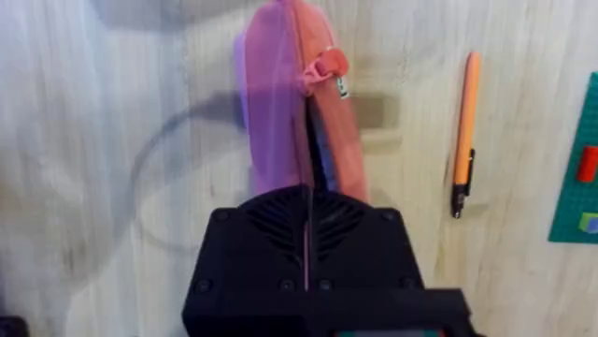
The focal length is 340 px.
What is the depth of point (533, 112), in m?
0.30
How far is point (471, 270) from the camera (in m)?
0.34
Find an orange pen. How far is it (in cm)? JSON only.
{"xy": [465, 153], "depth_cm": 30.1}
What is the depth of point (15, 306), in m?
0.31
